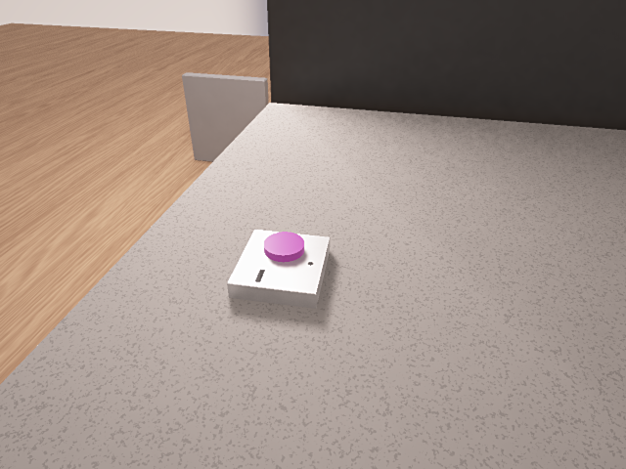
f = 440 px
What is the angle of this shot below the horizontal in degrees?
34
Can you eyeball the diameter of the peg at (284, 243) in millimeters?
36
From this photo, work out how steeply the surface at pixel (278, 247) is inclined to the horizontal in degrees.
0
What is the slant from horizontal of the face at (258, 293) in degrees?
90
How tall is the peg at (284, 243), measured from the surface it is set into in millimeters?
7
